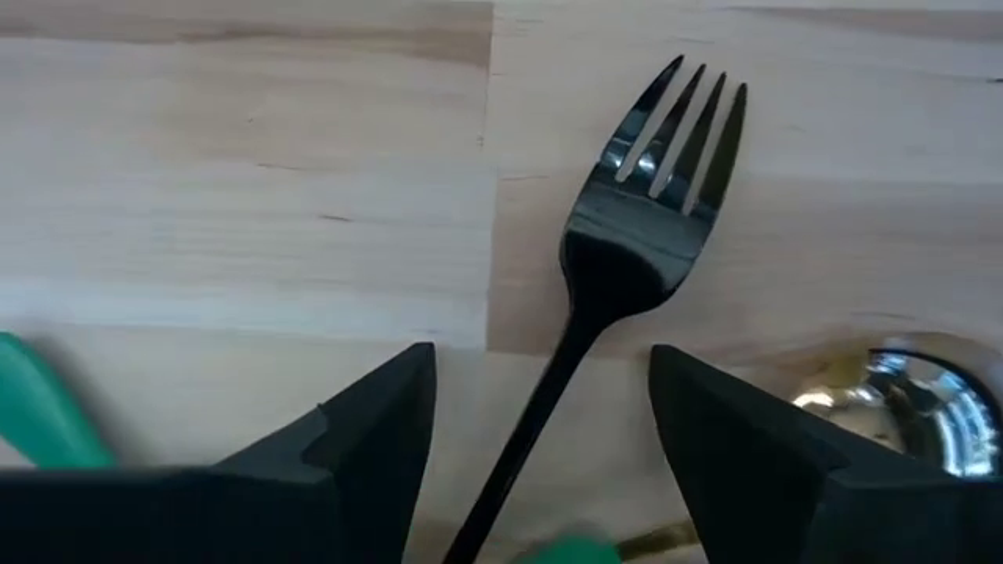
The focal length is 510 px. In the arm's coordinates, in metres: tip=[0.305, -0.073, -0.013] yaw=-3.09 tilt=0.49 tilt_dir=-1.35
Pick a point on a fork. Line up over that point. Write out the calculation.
Fork: pixel (635, 232)
Spot straight below the gripper: (547, 367)
Gap right in the image ≈ 0.017 m
Gap up in the image ≈ 0.027 m
Image right, in the arm's axes = (cos(yaw), sin(yaw)) = (cos(-3.09), sin(-3.09)) = (-0.999, -0.052)
Image up, in the arm's axes = (-sin(yaw), cos(yaw)) = (0.052, -0.999)
Move = gap right × image right + gap up × image up = 0.017 × (-0.999, -0.052) + 0.027 × (0.052, -0.999) = (-0.016, -0.028) m
Target = tip + move = (0.305, -0.073) + (-0.016, -0.028) = (0.289, -0.101) m
Length of the move = √((-0.016)² + (-0.028)²) = 0.032 m
Lined up already (within 0.02 m)? 0.032 ≥ 0.02, so no
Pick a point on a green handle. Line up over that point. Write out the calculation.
Green handle: pixel (47, 430)
Spot straight below the gripper: (547, 367)
Gap right in the image ≈ -0.104 m
Gap up in the image ≈ -0.013 m
Image right, in the arm's axes = (cos(yaw), sin(yaw)) = (cos(-3.09), sin(-3.09)) = (-0.999, -0.052)
Image up, in the arm's axes = (-sin(yaw), cos(yaw)) = (0.052, -0.999)
Move = gap right × image right + gap up × image up = -0.104 × (-0.999, -0.052) + (-0.013) × (0.052, -0.999) = (0.103, 0.018) m
Target = tip + move = (0.305, -0.073) + (0.103, 0.018) = (0.408, -0.055) m
Length of the move = √(0.103² + 0.018²) = 0.105 m
Lined up already (within 0.02 m)? 0.105 ≥ 0.02, so no
